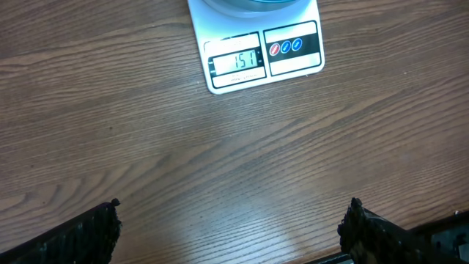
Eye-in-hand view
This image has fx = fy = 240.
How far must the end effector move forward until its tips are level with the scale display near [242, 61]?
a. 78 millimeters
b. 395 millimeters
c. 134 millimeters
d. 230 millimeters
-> d
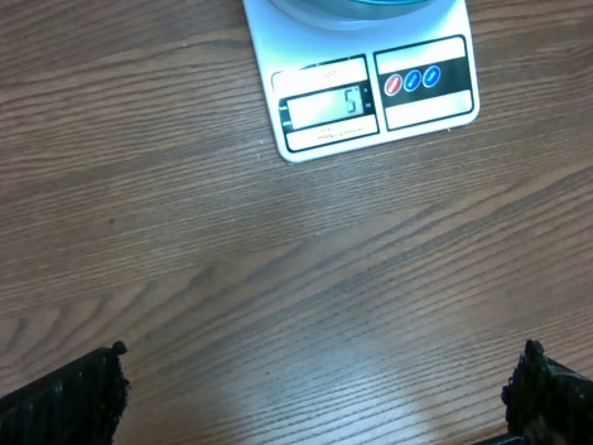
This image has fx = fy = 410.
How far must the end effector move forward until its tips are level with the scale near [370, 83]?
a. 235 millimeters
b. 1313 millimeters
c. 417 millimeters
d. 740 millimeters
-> a
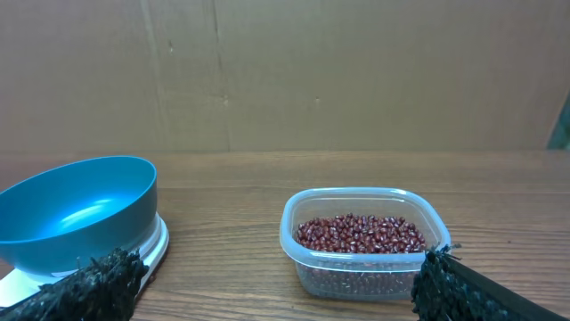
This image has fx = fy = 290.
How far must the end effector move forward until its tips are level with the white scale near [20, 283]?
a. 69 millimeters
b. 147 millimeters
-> b
